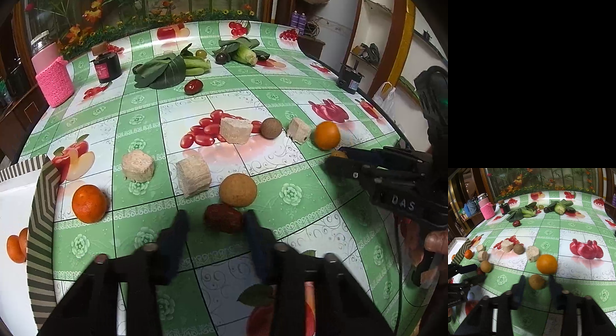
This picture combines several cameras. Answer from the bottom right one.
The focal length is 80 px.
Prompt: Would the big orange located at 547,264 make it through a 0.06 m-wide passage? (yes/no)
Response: Yes.

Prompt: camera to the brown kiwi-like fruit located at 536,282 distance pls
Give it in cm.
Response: ~10.9 cm.

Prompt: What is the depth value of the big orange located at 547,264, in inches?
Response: ~4.6 in.

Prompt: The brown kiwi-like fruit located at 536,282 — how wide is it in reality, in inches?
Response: ~1.1 in.

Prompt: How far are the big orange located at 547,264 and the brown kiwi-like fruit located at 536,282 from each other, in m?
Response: ~0.030 m.

